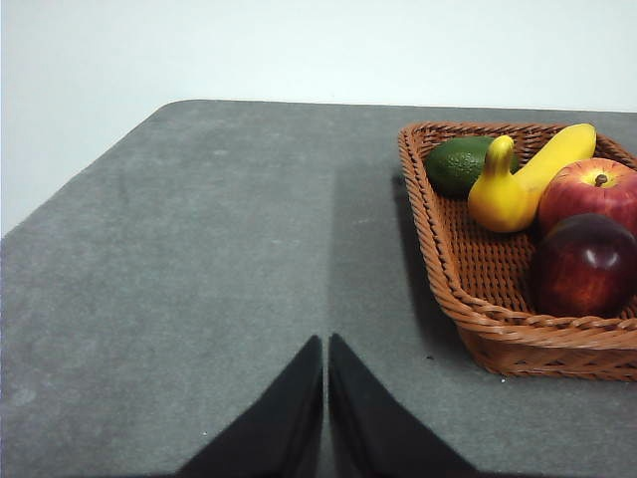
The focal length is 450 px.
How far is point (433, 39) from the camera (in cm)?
65.3
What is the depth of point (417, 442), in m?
0.073
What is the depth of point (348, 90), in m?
0.694
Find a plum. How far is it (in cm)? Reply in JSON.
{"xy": [583, 264], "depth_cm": 25.0}
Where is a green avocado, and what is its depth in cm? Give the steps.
Position in the image: (460, 163)
Opposite edges: (441, 194), (464, 137)
Apparent size = √((464 − 441)² + (194 − 137)²) = 61 px
Physical size ≈ 5.6 cm
Depth = focal length × physical size ÷ apparent size = 450 × 5.6 ÷ 61 = 41.3 cm
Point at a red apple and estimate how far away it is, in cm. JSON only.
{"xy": [589, 190], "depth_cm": 30.8}
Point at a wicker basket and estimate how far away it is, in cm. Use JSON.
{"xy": [448, 289], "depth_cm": 23.4}
